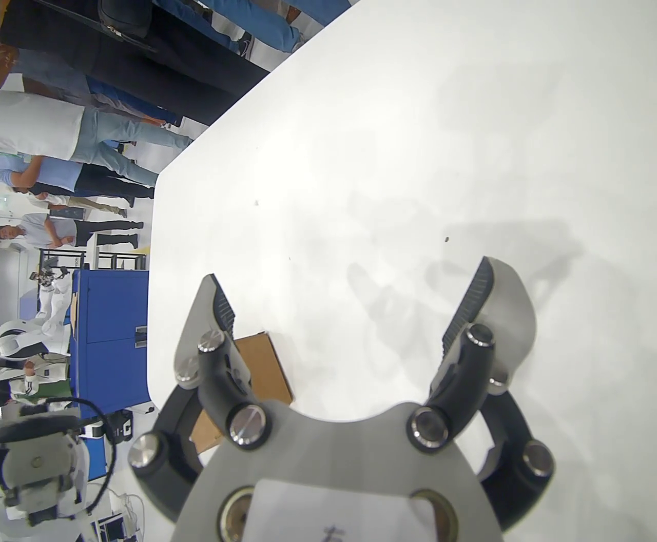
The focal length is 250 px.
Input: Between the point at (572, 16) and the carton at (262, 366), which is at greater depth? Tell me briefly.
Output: My answer is the carton at (262, 366).
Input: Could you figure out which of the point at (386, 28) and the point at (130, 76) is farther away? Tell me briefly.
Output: Looks like the point at (130, 76).
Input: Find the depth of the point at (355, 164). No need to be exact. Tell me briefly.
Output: 23 cm, roughly.
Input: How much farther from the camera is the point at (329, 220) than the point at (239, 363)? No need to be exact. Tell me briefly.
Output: Approximately 17 cm.
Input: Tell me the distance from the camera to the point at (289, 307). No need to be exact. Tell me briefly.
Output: Approximately 28 cm.
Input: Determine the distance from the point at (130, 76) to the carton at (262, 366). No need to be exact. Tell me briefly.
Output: I'd say 145 cm.
